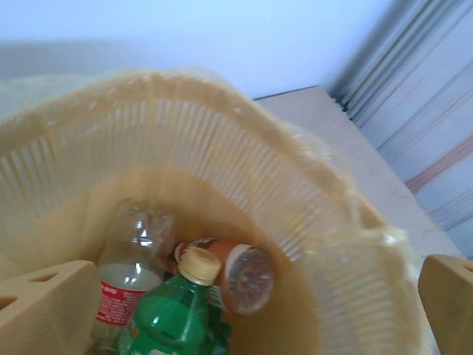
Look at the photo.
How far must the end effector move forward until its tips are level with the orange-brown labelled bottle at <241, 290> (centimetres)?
Approx. 12.1 centimeters.
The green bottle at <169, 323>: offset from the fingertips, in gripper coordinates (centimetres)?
Left by 6.5 centimeters, down by 14.8 centimeters and forward by 9.1 centimeters.
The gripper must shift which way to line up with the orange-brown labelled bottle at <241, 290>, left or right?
Left.
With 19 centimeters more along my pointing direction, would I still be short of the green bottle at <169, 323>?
Nope.
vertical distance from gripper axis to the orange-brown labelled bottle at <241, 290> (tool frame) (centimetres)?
Down by 14.8 centimeters.
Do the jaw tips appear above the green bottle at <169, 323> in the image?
Yep.
